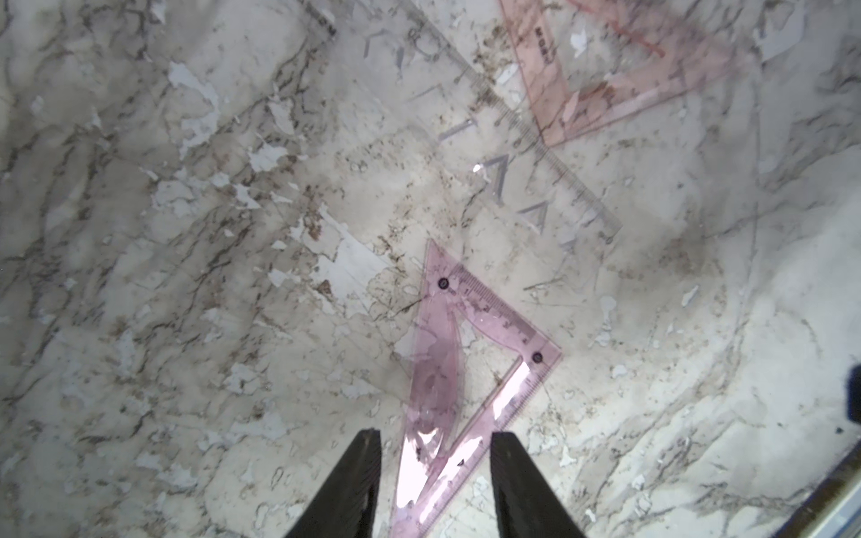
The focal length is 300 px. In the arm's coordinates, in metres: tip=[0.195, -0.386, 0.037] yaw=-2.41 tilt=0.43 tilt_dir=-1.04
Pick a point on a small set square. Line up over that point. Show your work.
Small set square: pixel (433, 373)
Spot straight below the gripper: (428, 407)
Gap right in the picture ≈ 0.002 m
Gap up in the picture ≈ 0.013 m
Picture right, in the arm's axes = (cos(yaw), sin(yaw)) = (cos(-2.41), sin(-2.41)) = (-0.744, -0.668)
Picture up, in the arm's axes = (-sin(yaw), cos(yaw)) = (0.668, -0.744)
Move = gap right × picture right + gap up × picture up = 0.002 × (-0.744, -0.668) + 0.013 × (0.668, -0.744) = (0.007, -0.011) m
Target = tip + move = (0.195, -0.386) + (0.007, -0.011) = (0.202, -0.397) m
Length of the move = √(0.007² + (-0.011)²) = 0.013 m
Lined up already (within 0.02 m)? 0.013 < 0.02, so yes
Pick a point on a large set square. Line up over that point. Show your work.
Large set square: pixel (550, 70)
Spot straight below the gripper: (428, 407)
Gap right in the picture ≈ 0.045 m
Gap up in the picture ≈ 0.119 m
Picture right, in the arm's axes = (cos(yaw), sin(yaw)) = (cos(-2.41), sin(-2.41)) = (-0.744, -0.668)
Picture up, in the arm's axes = (-sin(yaw), cos(yaw)) = (0.668, -0.744)
Move = gap right × picture right + gap up × picture up = 0.045 × (-0.744, -0.668) + 0.119 × (0.668, -0.744) = (0.046, -0.119) m
Target = tip + move = (0.195, -0.386) + (0.046, -0.119) = (0.241, -0.505) m
Length of the move = √(0.046² + (-0.119)²) = 0.128 m
Lined up already (within 0.02 m)? 0.128 ≥ 0.02, so no
